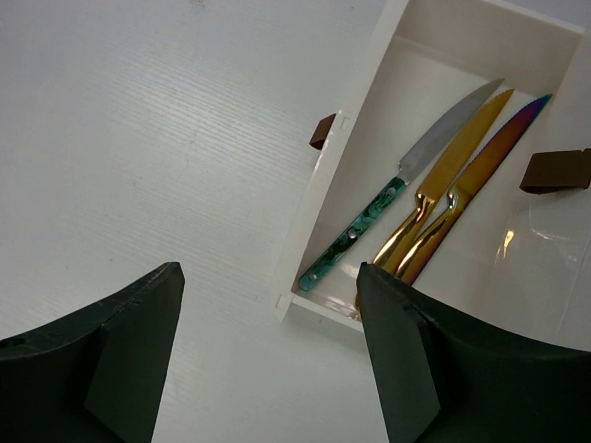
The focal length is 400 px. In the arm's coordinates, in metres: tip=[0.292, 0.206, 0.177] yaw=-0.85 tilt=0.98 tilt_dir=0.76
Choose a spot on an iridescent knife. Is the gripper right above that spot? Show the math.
Iridescent knife: pixel (481, 162)
Going straight down, the gripper lands at: (278, 269)
Error right in the picture: about 0.162 m
Error up in the picture: about 0.084 m
Picture right, in the arm's axes = (cos(yaw), sin(yaw)) = (cos(-0.85), sin(-0.85)) = (0.660, -0.751)
Picture up, in the arm's axes = (-sin(yaw), cos(yaw)) = (0.751, 0.660)
Move = error right * picture right + error up * picture up = 0.162 * (0.660, -0.751) + 0.084 * (0.751, 0.660) = (0.170, -0.066) m
Target = tip + move = (0.292, 0.206) + (0.170, -0.066) = (0.462, 0.140) m
Length of the move = sqrt(0.170^2 + (-0.066)^2) = 0.182 m
Lined up (within 0.02 m)? 0.182 >= 0.02, so no
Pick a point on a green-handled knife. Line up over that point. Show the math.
Green-handled knife: pixel (390, 192)
Going straight down, the gripper lands at: (278, 269)
Error right in the picture: about 0.088 m
Error up in the picture: about 0.060 m
Picture right, in the arm's axes = (cos(yaw), sin(yaw)) = (cos(-0.85), sin(-0.85)) = (0.660, -0.751)
Picture up, in the arm's axes = (-sin(yaw), cos(yaw)) = (0.751, 0.660)
Move = error right * picture right + error up * picture up = 0.088 * (0.660, -0.751) + 0.060 * (0.751, 0.660) = (0.103, -0.026) m
Target = tip + move = (0.292, 0.206) + (0.103, -0.026) = (0.395, 0.180) m
Length of the move = sqrt(0.103^2 + (-0.026)^2) = 0.106 m
Already lined up (within 0.02 m)? 0.106 >= 0.02, so no
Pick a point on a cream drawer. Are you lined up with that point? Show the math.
Cream drawer: pixel (336, 198)
Going straight down, the gripper lands at: (278, 269)
Error right in the picture: about 0.046 m
Error up in the picture: about 0.057 m
Picture right, in the arm's axes = (cos(yaw), sin(yaw)) = (cos(-0.85), sin(-0.85)) = (0.660, -0.751)
Picture up, in the arm's axes = (-sin(yaw), cos(yaw)) = (0.751, 0.660)
Move = error right * picture right + error up * picture up = 0.046 * (0.660, -0.751) + 0.057 * (0.751, 0.660) = (0.073, 0.003) m
Target = tip + move = (0.292, 0.206) + (0.073, 0.003) = (0.365, 0.209) m
Length of the move = sqrt(0.073^2 + 0.003^2) = 0.073 m
Lined up (within 0.02 m)? 0.073 >= 0.02, so no
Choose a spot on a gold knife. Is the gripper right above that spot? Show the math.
Gold knife: pixel (441, 182)
Going straight down, the gripper lands at: (278, 269)
Error right in the picture: about 0.129 m
Error up in the picture: about 0.069 m
Picture right, in the arm's axes = (cos(yaw), sin(yaw)) = (cos(-0.85), sin(-0.85)) = (0.660, -0.751)
Picture up, in the arm's axes = (-sin(yaw), cos(yaw)) = (0.751, 0.660)
Move = error right * picture right + error up * picture up = 0.129 * (0.660, -0.751) + 0.069 * (0.751, 0.660) = (0.137, -0.051) m
Target = tip + move = (0.292, 0.206) + (0.137, -0.051) = (0.429, 0.155) m
Length of the move = sqrt(0.137^2 + (-0.051)^2) = 0.146 m
Lined up (within 0.02 m)? 0.146 >= 0.02, so no
